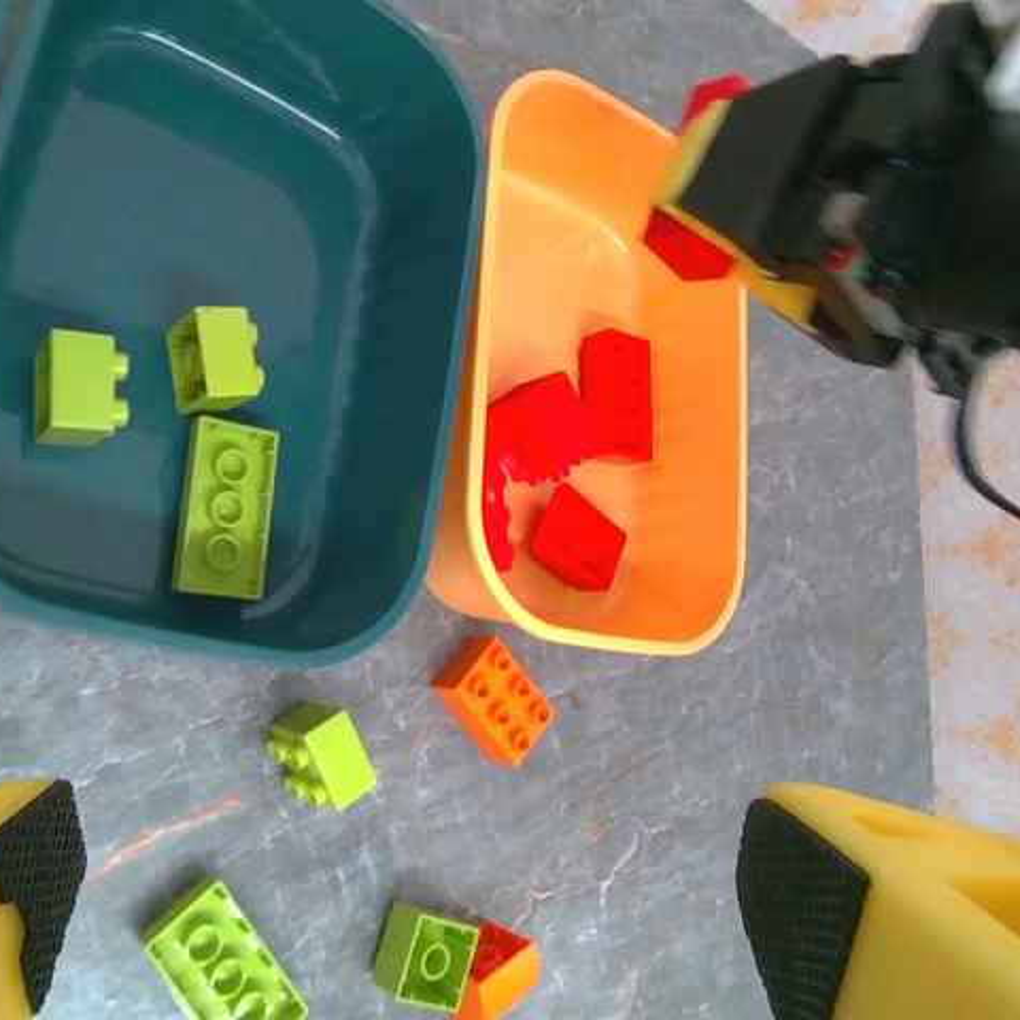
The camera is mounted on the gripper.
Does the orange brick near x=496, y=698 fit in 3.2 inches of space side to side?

Yes.

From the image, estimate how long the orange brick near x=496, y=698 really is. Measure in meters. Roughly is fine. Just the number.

0.05

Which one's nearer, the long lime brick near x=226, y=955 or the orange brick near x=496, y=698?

long lime brick

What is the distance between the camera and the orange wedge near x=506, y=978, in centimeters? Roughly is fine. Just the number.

33

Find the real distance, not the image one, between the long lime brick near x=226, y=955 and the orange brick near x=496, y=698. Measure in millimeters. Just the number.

144

